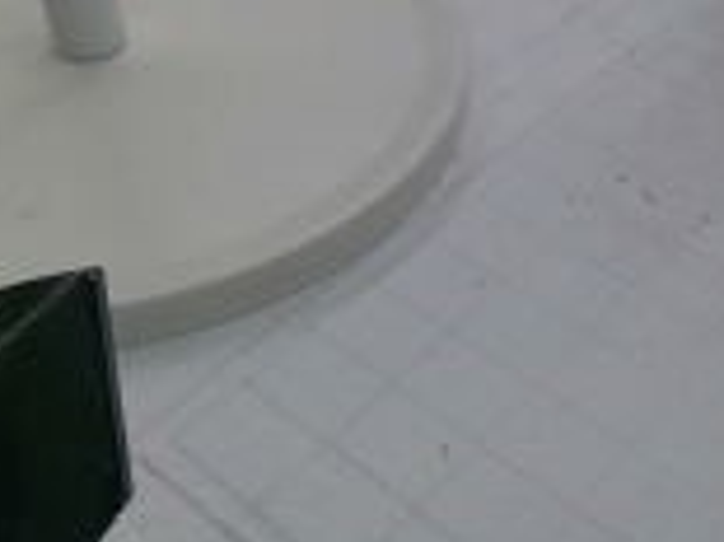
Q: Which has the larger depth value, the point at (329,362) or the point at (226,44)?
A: the point at (226,44)
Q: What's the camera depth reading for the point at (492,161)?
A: 270 millimetres
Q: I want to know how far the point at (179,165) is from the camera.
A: 254 millimetres
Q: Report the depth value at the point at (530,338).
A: 225 millimetres
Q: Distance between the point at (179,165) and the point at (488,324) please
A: 85 millimetres
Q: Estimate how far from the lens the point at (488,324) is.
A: 228 millimetres
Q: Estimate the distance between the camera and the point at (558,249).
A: 245 millimetres
